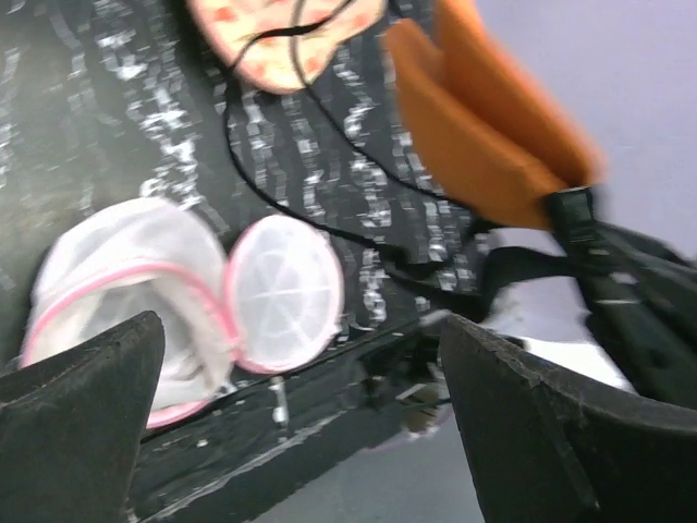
Let me know how far beyond the spot at (22, 501) the spot at (492, 195) sits along the viewing direction.
=> About 14.2 centimeters.
How far away from the viewer does the spot at (511, 494) sit?
=> About 10.2 centimeters.
Pick the nearer of the spot at (671, 209) and the spot at (58, 288).
=> The spot at (58, 288).
Any idea how far the spot at (492, 195) is from the spot at (302, 193)?
=> About 35.0 centimeters.
Along the viewing direction, how far away is the spot at (302, 193)?
=> About 54.0 centimeters.
Using depth, how far is the spot at (671, 209) from the spot at (367, 275)?
=> About 41.5 centimeters.
what's the real distance the spot at (511, 494) to the spot at (58, 288)
=> About 31.3 centimeters.
